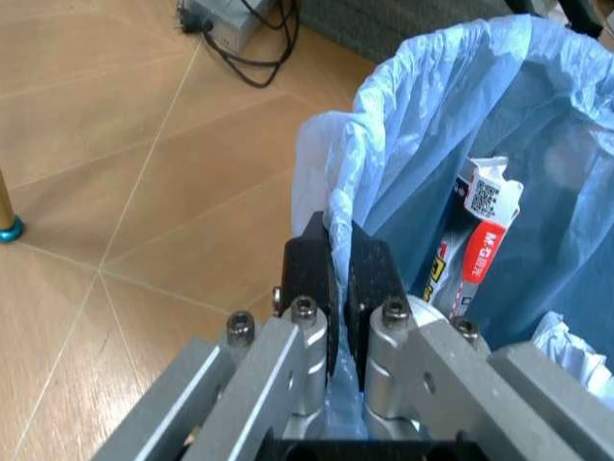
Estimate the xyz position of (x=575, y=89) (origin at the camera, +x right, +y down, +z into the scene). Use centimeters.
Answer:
(12.7, -5.0, 14.8)

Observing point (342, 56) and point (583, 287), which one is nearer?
point (583, 287)

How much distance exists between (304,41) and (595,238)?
27.73 inches

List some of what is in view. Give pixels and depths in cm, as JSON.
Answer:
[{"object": "crinkly translucent blue plastic bag", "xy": [454, 113], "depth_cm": 15.6}]

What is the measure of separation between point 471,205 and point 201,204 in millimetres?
430

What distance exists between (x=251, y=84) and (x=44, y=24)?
0.379m

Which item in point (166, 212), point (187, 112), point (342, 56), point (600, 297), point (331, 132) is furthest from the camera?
point (342, 56)

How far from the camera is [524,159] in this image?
181 millimetres

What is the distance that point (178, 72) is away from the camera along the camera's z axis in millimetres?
613

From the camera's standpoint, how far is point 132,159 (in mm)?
513

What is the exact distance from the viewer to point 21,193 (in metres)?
0.443

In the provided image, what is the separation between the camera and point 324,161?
0.121 metres

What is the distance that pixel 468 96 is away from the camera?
0.151 m

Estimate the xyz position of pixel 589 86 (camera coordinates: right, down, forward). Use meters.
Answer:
(0.132, -0.051, 0.147)

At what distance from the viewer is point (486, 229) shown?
186 mm

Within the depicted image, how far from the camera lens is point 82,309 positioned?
1.341 feet

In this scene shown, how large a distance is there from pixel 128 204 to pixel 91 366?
0.184 meters

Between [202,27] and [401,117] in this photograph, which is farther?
[202,27]
